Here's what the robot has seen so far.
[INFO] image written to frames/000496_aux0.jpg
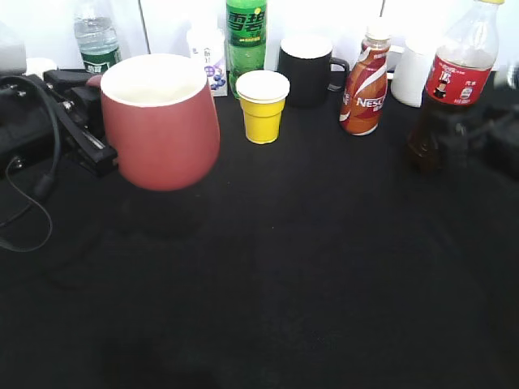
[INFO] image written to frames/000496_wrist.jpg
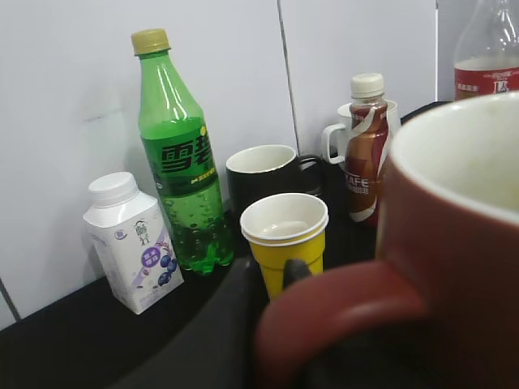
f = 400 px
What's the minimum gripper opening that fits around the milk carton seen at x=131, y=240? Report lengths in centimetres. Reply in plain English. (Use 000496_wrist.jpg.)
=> Close to 6.7 cm.
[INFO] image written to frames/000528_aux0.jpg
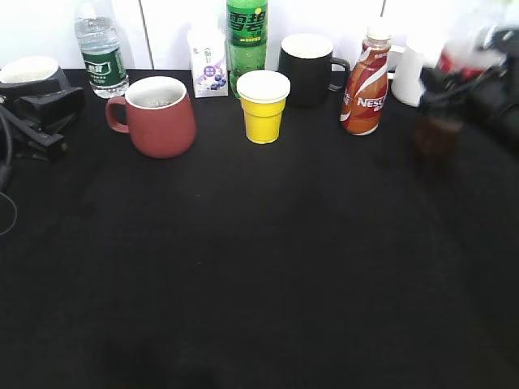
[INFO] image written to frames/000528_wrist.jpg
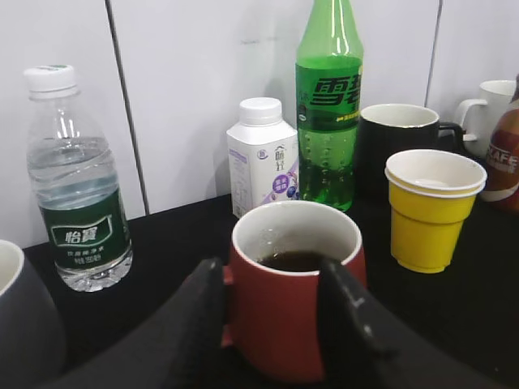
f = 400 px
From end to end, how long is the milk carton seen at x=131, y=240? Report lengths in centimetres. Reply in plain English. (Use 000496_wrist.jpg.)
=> Around 12.6 cm, longest side.
